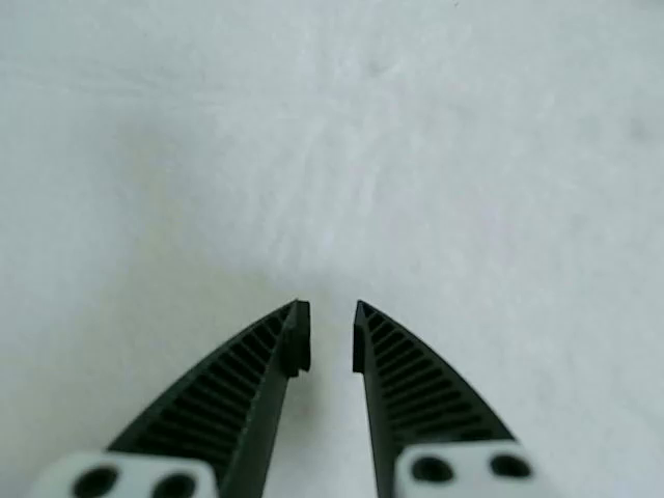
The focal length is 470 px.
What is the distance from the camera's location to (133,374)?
16.0cm

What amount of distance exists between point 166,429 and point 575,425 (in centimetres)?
11.2

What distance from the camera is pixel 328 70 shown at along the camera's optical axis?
0.175m

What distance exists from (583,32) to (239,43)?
0.125 m

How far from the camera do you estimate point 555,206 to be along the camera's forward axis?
149 millimetres

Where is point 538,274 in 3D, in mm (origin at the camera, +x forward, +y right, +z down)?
(145, 64, 8)

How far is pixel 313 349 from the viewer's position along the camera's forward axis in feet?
0.496

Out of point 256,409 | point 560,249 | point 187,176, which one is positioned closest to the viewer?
point 256,409

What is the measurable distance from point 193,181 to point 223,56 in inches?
2.05

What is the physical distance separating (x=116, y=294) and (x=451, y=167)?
0.126 metres

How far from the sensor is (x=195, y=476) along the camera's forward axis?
0.223 ft

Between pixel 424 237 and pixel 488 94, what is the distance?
0.180 feet

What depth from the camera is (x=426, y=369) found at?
0.333 feet

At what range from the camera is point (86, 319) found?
0.168m

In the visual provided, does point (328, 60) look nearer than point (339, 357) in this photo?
No

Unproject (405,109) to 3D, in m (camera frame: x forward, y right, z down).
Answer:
(0.166, 0.026, -0.049)

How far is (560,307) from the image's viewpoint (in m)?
0.142

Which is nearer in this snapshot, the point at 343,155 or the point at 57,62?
the point at 343,155

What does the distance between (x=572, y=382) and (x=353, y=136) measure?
0.105 meters

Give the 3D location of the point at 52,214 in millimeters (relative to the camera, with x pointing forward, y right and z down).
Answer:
(181, -108, -13)

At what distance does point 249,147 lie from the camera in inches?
6.82

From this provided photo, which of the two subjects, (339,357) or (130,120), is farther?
(130,120)

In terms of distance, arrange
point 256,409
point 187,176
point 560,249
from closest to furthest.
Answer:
1. point 256,409
2. point 560,249
3. point 187,176
